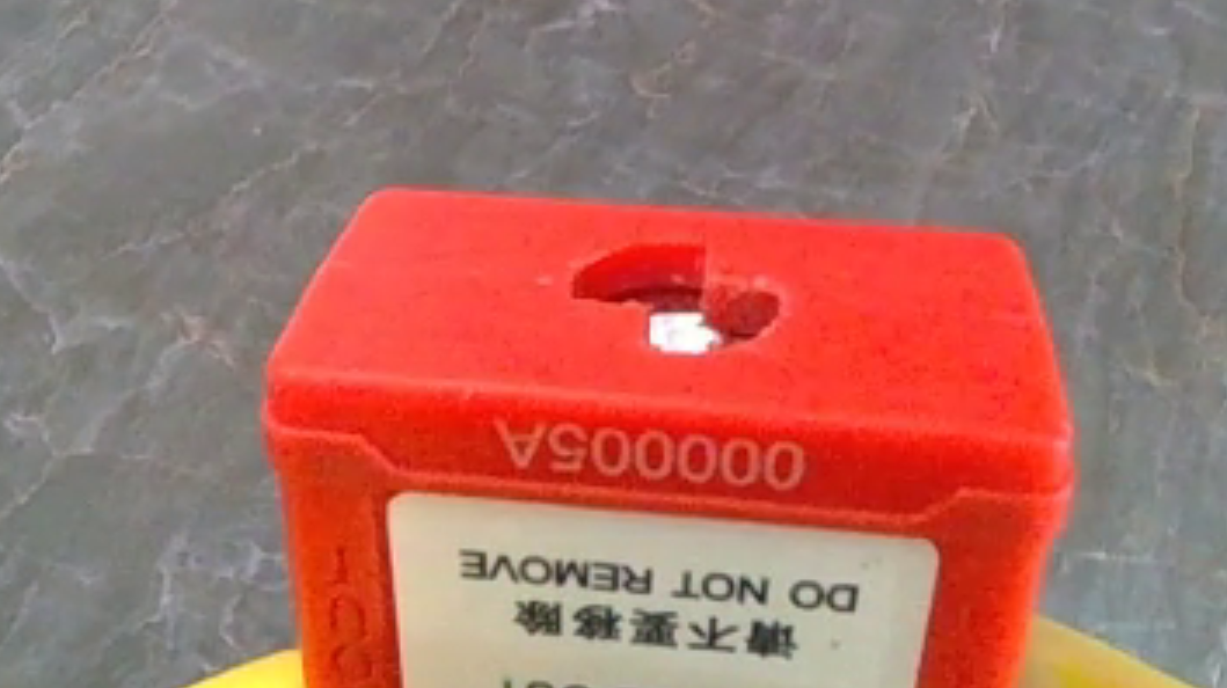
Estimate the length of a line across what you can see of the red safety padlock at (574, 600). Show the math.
Actual size ~ 3.7 cm
Edge pixels: (295, 578), (1023, 637)
Apparent size = sqrt((1023 - 295)**2 + (637 - 578)**2) = 730 px
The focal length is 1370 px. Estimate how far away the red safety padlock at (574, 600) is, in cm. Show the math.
Depth = focal length * actual size / apparent size = 1370 * 3.7 / 730 = 6.9 cm
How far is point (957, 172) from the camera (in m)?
0.293
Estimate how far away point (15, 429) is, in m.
0.247
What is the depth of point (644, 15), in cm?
32.3
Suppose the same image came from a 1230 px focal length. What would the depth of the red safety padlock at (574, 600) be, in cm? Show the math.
Depth = focal length * actual size / apparent size = 1230 * 3.7 / 730 = 6.2 cm
